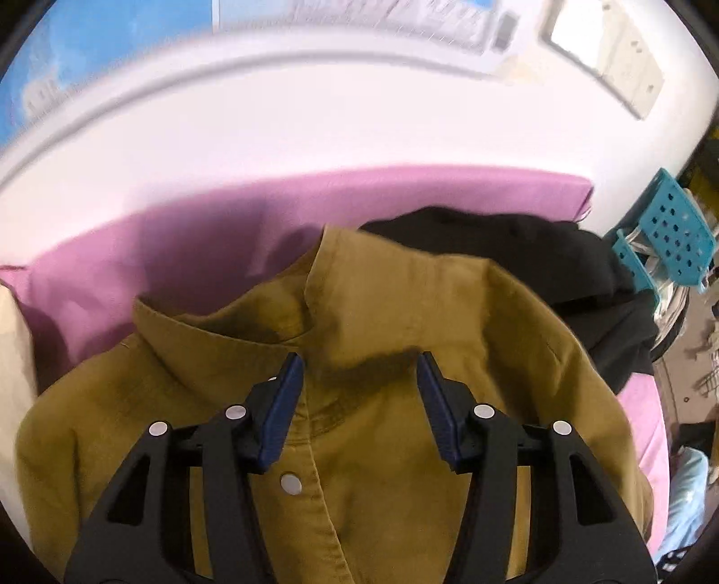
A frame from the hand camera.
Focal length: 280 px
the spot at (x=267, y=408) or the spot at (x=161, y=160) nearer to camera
The spot at (x=267, y=408)
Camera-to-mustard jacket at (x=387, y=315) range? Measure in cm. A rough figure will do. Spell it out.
Twelve centimetres
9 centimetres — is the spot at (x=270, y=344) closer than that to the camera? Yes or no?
No
